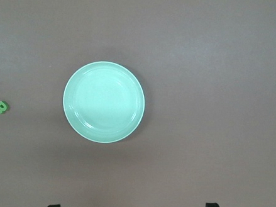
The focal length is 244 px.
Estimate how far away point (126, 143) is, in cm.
63.2
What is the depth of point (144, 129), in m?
0.626
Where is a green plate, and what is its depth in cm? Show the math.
Pixel: (103, 102)
Edges: (63, 102), (145, 102)
Apparent span = 145 - 63 = 82 px
Actual span ≈ 19.9 cm
Depth = focal length · actual span / apparent span = 244 · 19.9 / 82 = 59.2 cm
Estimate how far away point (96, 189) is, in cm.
65.3
